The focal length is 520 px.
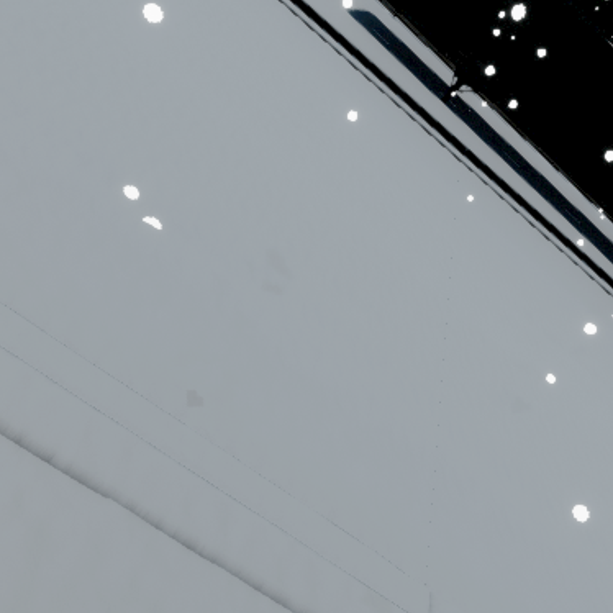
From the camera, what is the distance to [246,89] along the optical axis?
7.52 meters

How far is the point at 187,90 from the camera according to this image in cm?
648

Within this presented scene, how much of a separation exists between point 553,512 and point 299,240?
397 centimetres

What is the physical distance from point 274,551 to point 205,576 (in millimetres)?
410

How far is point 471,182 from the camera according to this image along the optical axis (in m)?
11.7

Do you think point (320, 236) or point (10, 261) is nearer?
point (10, 261)

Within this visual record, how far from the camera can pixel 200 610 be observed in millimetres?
2630

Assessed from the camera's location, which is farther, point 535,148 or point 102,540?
point 535,148

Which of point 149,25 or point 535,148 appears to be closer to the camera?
point 149,25

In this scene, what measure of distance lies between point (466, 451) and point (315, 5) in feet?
35.8

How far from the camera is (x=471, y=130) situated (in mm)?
14009

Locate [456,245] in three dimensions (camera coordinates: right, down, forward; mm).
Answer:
(2543, -1036, 8596)

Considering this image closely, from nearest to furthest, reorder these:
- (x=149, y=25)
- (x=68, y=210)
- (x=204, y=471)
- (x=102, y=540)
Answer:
(x=102, y=540), (x=204, y=471), (x=68, y=210), (x=149, y=25)

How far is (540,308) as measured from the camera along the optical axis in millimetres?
9070

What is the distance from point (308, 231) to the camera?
6.03m

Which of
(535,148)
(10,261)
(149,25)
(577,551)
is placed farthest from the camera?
(535,148)

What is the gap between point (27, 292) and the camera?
3504 mm

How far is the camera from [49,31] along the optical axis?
555cm

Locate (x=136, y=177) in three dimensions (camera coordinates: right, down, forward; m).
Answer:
(-1.51, -1.17, 4.88)

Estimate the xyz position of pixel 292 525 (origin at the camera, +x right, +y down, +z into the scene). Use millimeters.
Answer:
(-75, 1415, 3433)

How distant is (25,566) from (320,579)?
1.52 meters

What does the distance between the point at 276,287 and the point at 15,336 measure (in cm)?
233

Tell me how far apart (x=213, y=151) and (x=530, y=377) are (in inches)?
200
